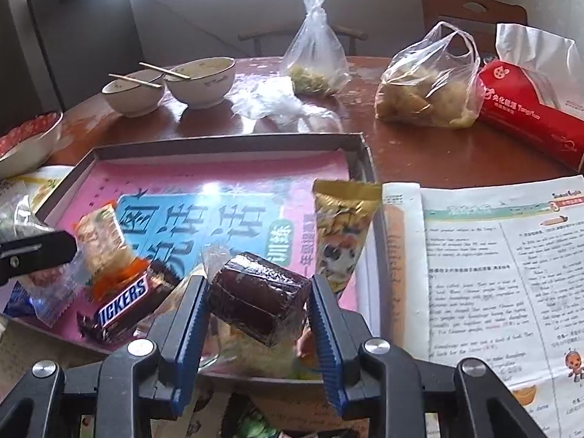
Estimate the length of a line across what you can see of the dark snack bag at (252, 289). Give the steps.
Actual size ≈ 2.5 cm
Opposite edges: (236, 326), (266, 260)
Apparent size = √((266 − 236)² + (326 − 260)²) = 72 px
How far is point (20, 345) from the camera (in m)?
0.198
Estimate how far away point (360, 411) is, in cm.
6.4
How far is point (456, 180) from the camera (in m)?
0.287
